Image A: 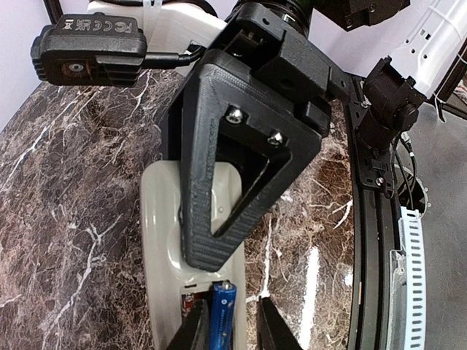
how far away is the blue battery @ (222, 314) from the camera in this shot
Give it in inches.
3.8 inches
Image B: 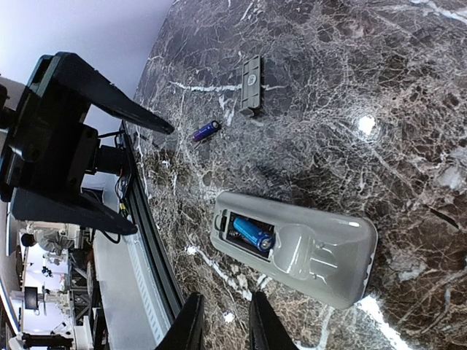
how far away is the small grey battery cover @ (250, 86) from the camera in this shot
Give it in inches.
8.5 inches
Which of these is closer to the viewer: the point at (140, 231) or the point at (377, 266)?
the point at (377, 266)
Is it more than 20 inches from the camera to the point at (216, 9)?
no
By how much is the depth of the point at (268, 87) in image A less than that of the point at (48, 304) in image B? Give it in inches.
89.9 inches
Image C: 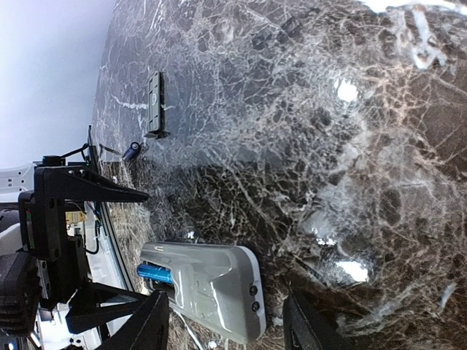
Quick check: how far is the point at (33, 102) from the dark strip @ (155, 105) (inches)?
23.7 inches
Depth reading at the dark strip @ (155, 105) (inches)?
8.2 inches
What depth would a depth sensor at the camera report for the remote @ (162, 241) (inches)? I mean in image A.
3.9 inches
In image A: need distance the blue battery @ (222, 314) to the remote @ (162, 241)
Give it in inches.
1.6 inches
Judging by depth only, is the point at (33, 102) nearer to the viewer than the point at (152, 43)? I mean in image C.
no
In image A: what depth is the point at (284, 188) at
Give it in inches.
4.3 inches
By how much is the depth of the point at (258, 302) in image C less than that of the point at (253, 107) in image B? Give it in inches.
4.1 inches
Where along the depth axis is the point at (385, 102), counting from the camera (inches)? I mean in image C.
2.6 inches
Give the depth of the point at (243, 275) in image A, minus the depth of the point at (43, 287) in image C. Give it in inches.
-1.4 inches
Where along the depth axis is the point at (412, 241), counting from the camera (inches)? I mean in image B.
3.8 inches
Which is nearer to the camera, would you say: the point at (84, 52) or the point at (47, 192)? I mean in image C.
the point at (47, 192)
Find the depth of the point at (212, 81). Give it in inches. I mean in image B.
11.1 inches
